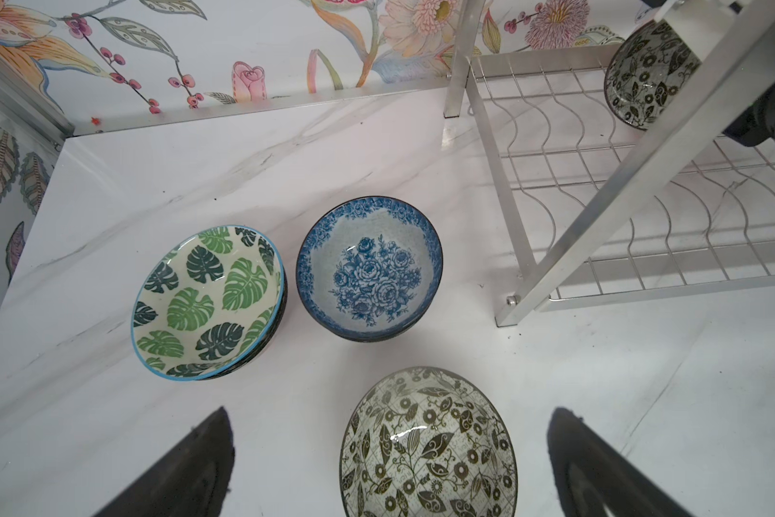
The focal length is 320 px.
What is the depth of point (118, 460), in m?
0.264
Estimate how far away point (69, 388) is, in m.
0.288
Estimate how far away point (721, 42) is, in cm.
9.4
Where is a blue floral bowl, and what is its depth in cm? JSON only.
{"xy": [372, 255], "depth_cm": 30.5}
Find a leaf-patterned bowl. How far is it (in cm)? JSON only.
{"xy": [426, 463], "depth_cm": 23.9}
